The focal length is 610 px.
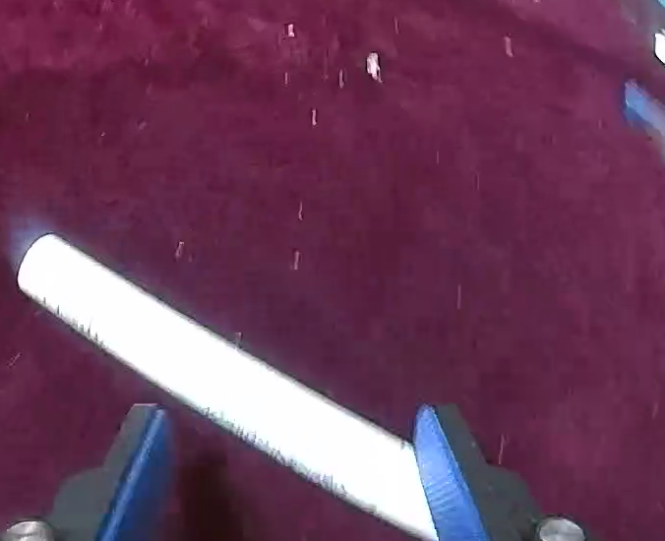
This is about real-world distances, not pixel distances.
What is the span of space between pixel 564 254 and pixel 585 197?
0.085 ft

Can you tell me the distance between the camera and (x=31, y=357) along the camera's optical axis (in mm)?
134

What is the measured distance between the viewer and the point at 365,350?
0.148 m

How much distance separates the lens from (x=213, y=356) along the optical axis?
13.7 cm

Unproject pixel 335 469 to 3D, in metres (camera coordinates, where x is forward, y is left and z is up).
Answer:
(0.129, -0.001, -0.044)

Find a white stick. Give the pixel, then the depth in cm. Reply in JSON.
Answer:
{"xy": [214, 378], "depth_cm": 13.5}

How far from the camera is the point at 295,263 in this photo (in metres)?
0.158

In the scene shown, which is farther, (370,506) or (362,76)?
(362,76)

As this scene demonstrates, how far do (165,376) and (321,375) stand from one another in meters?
0.037

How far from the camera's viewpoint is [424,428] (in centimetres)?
11.4

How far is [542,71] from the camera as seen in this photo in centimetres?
21.2

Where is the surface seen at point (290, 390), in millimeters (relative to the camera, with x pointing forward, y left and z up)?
(136, 9, -27)

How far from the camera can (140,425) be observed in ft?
0.339

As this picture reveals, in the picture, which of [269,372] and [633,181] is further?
[633,181]

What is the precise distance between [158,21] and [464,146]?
0.117 meters

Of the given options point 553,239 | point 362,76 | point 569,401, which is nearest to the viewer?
point 569,401

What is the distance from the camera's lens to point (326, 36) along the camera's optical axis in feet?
0.673

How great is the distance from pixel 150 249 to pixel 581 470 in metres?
0.126
